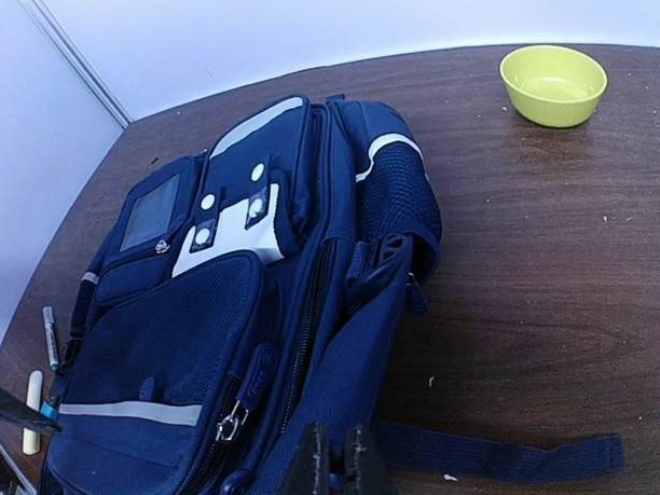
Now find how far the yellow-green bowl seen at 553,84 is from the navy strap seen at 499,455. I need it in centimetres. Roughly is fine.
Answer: 37 centimeters.
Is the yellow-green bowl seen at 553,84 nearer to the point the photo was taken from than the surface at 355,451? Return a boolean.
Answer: False
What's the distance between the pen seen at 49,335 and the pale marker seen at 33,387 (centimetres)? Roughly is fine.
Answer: 8 centimeters.
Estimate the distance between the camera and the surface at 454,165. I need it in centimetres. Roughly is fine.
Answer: 33 centimeters.
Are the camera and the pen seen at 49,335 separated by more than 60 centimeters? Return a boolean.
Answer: False
